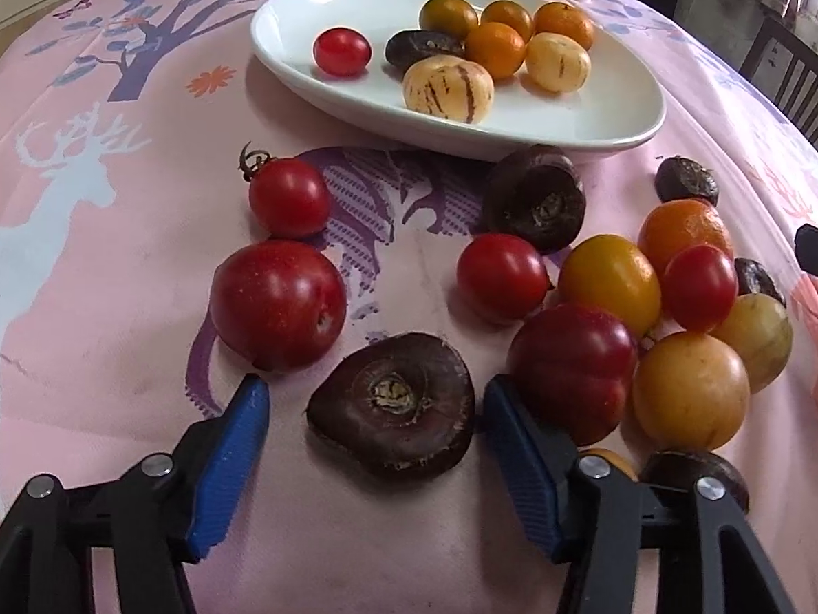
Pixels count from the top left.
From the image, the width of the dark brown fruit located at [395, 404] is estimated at 4.1 cm.
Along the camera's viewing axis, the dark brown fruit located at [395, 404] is 10.4 cm out.
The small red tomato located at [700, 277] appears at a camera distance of 10.5 cm.
